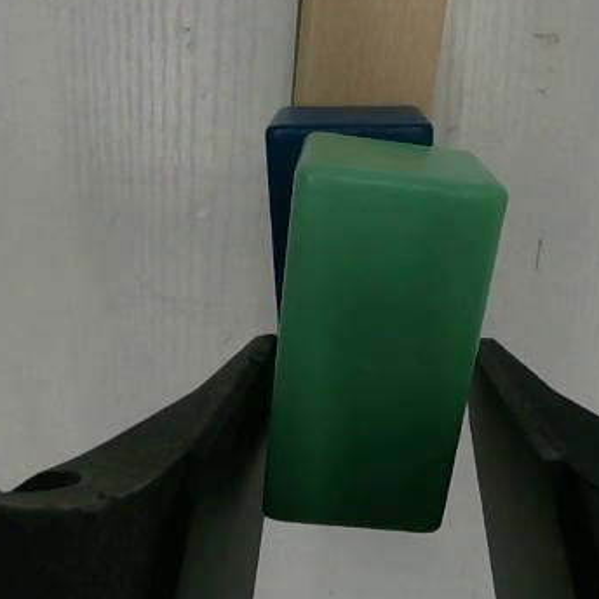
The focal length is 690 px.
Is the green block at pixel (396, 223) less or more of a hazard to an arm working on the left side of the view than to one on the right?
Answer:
Less
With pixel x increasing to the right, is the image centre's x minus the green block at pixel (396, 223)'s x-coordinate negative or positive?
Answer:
Negative
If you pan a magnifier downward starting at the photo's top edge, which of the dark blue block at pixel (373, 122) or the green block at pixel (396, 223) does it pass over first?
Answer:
The dark blue block
